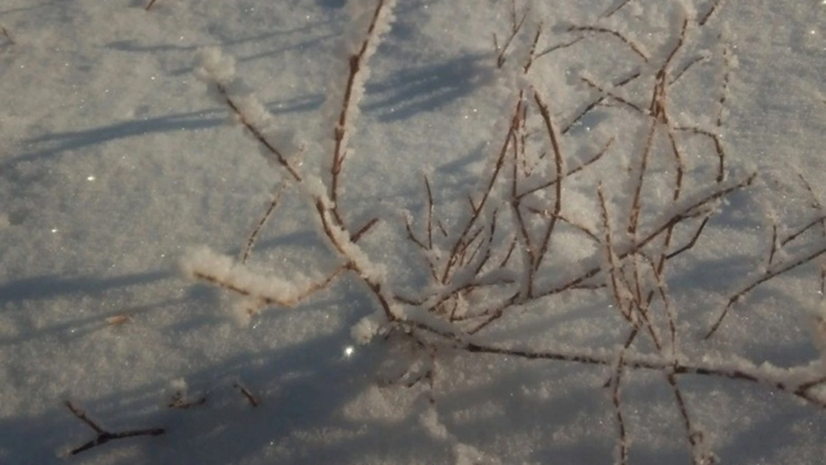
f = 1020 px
The camera's distance to the small broken stick at column 106, row 433 comes out to 69.6 cm.
